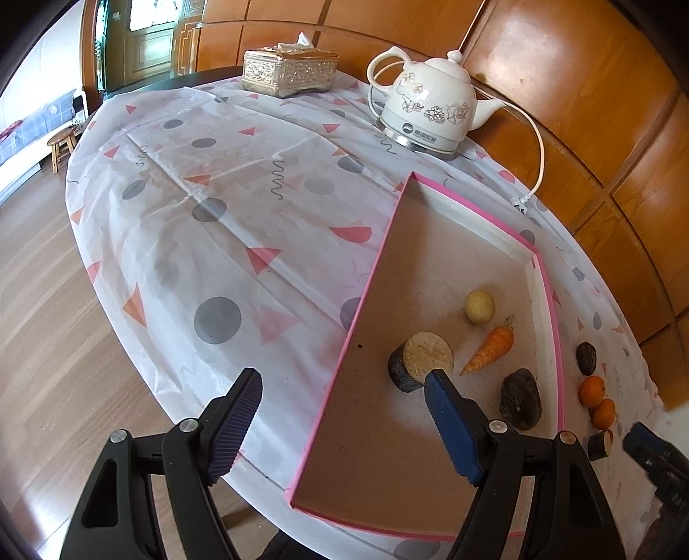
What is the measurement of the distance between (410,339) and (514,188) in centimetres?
44.7

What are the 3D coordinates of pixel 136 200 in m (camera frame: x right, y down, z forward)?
(-0.189, -0.091, 0.175)

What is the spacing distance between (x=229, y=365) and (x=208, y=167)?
20.5cm

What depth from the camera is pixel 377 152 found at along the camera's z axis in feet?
1.013

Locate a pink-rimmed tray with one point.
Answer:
[374, 281]

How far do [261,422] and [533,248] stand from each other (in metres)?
0.327

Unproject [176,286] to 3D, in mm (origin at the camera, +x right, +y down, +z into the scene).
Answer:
(-111, -9, 152)

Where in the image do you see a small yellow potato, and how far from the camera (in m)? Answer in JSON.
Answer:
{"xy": [479, 306], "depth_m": 0.185}

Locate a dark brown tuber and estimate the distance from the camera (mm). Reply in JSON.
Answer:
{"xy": [520, 399], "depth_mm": 142}

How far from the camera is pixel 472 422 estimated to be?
0.073 metres

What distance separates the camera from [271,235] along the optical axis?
0.192 meters

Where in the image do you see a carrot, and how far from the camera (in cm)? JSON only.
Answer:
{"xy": [491, 350], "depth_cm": 17.3}

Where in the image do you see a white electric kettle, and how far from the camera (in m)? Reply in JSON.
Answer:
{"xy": [426, 112], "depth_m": 0.307}

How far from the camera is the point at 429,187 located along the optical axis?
0.256m

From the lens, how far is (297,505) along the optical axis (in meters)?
0.085

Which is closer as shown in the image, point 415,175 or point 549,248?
point 415,175

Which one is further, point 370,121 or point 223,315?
point 370,121

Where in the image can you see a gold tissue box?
(289,71)

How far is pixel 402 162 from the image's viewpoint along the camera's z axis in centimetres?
30.8

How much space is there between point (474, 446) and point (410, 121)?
42.2cm

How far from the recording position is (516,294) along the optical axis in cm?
23.9

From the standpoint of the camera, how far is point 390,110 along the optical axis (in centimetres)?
34.3

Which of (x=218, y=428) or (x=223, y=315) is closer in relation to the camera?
(x=218, y=428)
